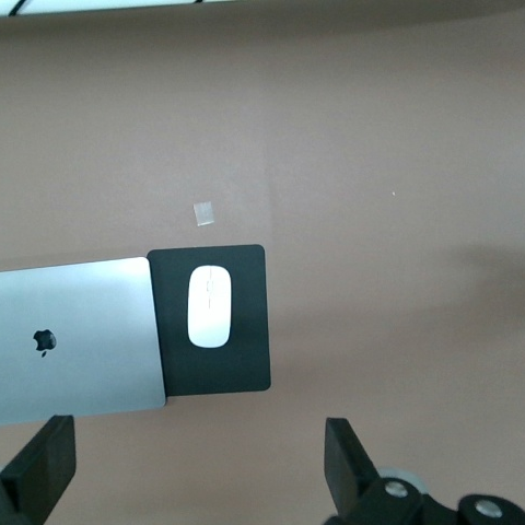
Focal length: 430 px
Q: Measuring horizontal pixel position from the image's left edge, is the mouse farther from that edge than the laptop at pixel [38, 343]?
A: yes
Q: If this photo were flipped vertically, which side of the laptop would the mouse appear on, left or right?
A: right
